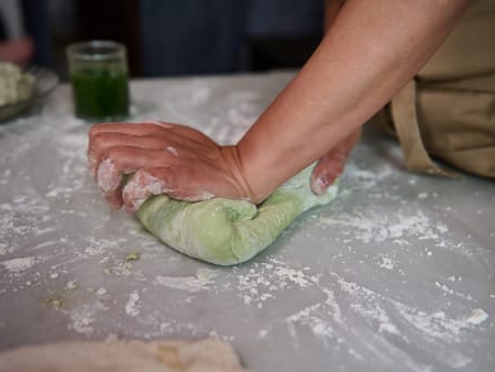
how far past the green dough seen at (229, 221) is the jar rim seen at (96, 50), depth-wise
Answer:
Around 366mm.
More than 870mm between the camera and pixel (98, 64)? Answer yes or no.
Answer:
Yes.
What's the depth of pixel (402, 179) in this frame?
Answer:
Around 1081mm.
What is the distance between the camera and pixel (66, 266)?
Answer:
Around 879mm.
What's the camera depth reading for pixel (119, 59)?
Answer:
Around 1220mm.
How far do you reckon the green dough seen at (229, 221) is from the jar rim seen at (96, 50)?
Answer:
Around 468mm.
